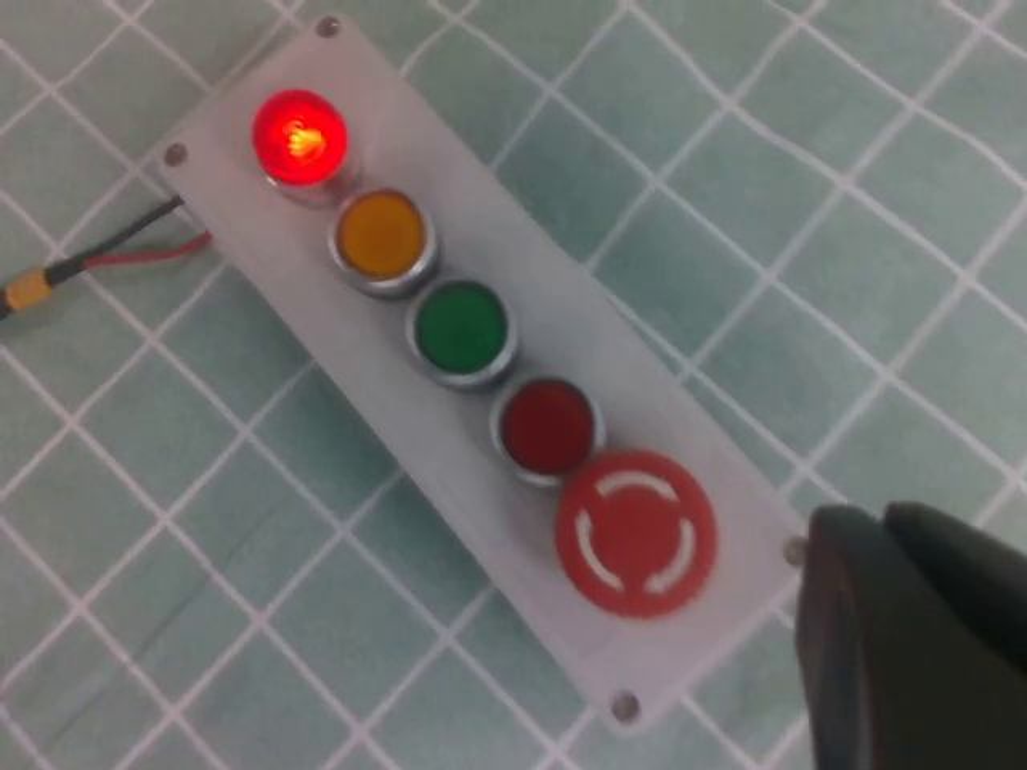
<question>Camera distance of the mushroom button?
a: 24 in
b: 15 in
c: 9 in</question>
<answer>c: 9 in</answer>
